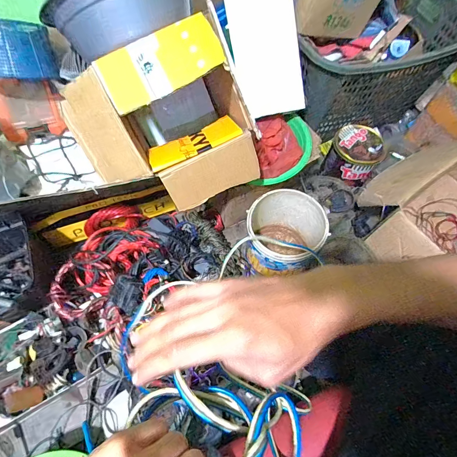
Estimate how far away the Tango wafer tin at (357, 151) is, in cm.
89.5
